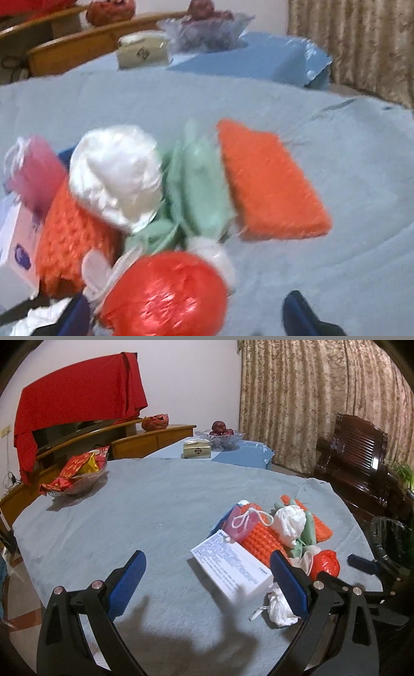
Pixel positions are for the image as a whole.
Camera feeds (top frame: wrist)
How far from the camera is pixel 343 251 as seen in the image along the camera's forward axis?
182 millimetres

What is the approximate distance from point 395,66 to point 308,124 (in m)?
1.941

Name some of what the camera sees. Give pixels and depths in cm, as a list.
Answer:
- red plastic bag (162, 322): 10.2 cm

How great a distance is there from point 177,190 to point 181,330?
9.9 centimetres

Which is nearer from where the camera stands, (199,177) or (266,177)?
(199,177)

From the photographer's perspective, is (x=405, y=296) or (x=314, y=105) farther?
(x=314, y=105)

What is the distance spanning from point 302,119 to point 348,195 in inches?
5.70

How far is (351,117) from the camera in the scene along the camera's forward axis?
354 mm

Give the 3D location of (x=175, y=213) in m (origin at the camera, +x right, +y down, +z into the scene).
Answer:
(-0.020, 0.029, 0.187)

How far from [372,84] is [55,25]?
2030mm

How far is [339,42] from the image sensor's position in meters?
2.006

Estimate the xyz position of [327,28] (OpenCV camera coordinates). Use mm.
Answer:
(938, -1120, 2041)

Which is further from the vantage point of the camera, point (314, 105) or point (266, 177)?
point (314, 105)

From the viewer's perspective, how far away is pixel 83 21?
4.874ft

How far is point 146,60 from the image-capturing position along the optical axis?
24.73 inches

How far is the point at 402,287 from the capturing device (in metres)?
0.143

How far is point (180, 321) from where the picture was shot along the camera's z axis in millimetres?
103

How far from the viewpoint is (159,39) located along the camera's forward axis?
630 mm
